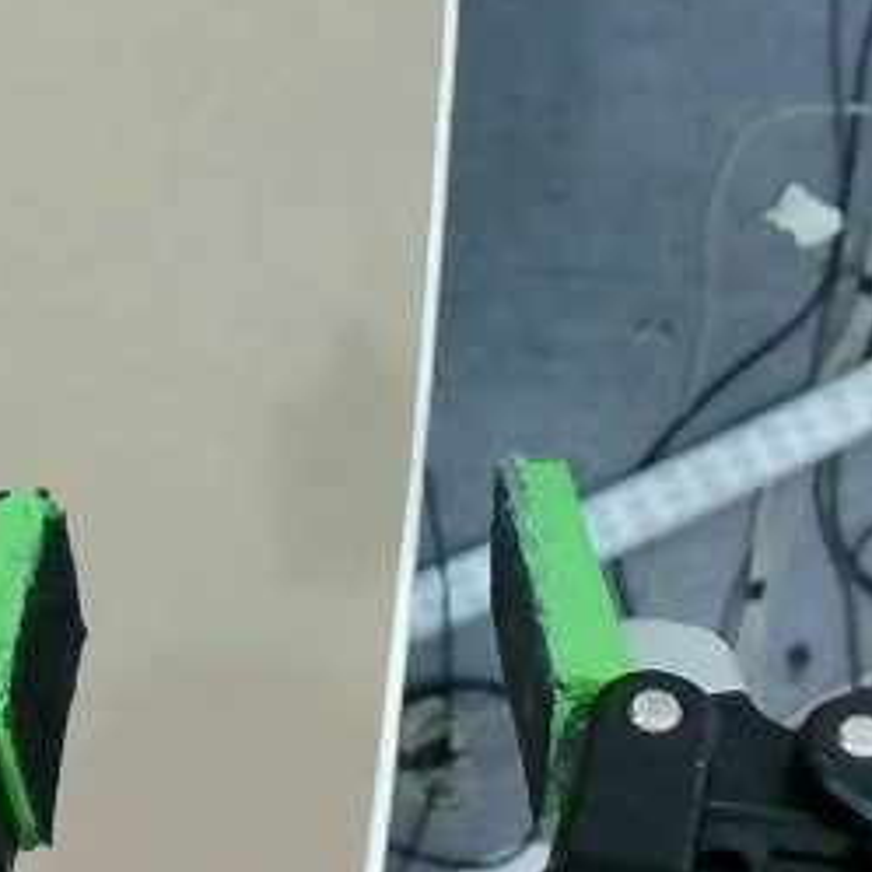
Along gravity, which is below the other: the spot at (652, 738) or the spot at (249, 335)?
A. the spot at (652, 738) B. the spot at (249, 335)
B

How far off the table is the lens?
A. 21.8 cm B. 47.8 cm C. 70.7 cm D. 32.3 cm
D

